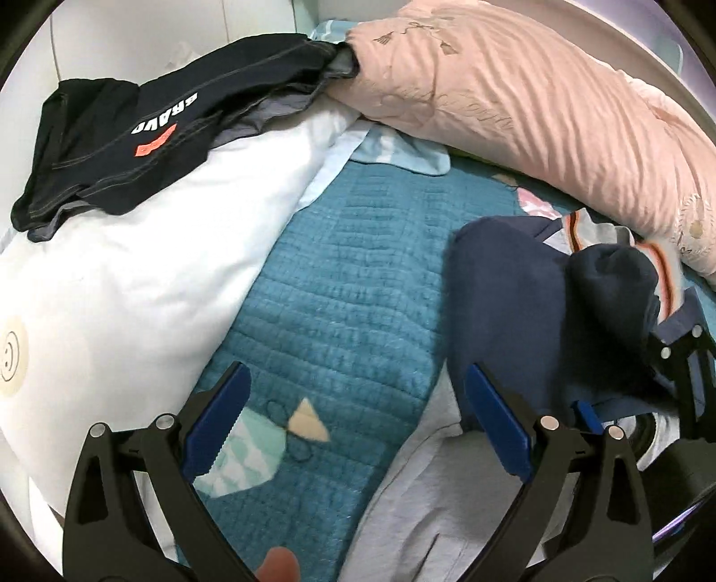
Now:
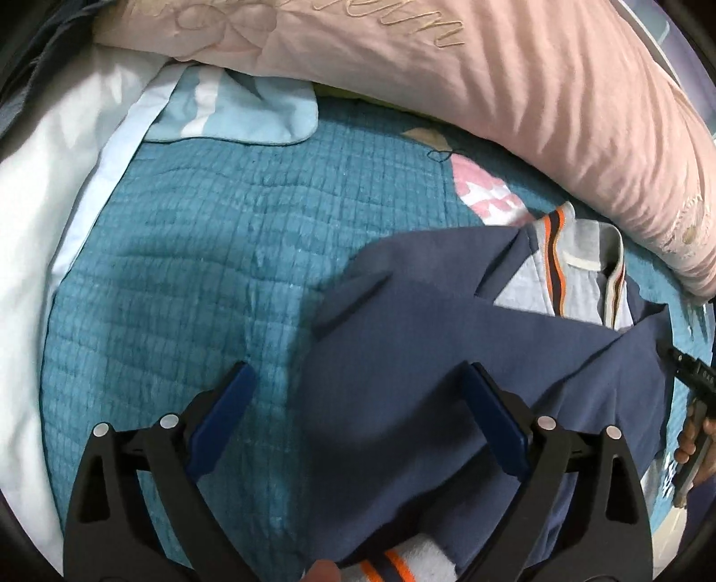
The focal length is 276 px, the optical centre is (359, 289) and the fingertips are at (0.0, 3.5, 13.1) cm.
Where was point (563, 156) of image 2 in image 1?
[576, 181]
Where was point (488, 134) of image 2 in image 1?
[534, 174]
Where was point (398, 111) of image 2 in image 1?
[489, 165]
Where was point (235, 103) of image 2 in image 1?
[404, 150]
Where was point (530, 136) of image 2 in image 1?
[554, 171]
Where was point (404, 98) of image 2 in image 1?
[492, 156]
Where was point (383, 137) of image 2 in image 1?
[482, 178]
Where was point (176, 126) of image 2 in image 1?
[369, 155]
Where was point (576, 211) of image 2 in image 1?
[592, 216]
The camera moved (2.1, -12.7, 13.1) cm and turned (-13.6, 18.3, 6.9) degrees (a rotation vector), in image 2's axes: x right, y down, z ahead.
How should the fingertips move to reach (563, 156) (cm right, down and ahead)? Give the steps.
Match in image 1: (576, 181)
Lens distortion: too large to triangulate
Depth by eye ≈ 14.2 cm
Right of the camera ≈ 14.9 cm
Down from the camera ≈ -9.7 cm
Offset = (right, down, depth) − fingertips = (14.9, -9.7, 14.2) − (0.0, 3.5, 13.1) = (14.9, -13.2, 1.1) cm
Is that point where the fingertips would close? no
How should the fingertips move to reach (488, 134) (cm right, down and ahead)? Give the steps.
Match in image 1: (534, 174)
Lens distortion: too large to triangulate
Depth by eye ≈ 15.6 cm
Right of the camera ≈ 9.1 cm
Down from the camera ≈ -10.9 cm
Offset = (right, down, depth) − fingertips = (9.1, -10.9, 15.6) − (0.0, 3.5, 13.1) = (9.1, -14.4, 2.5) cm
Is that point where the fingertips would close? no
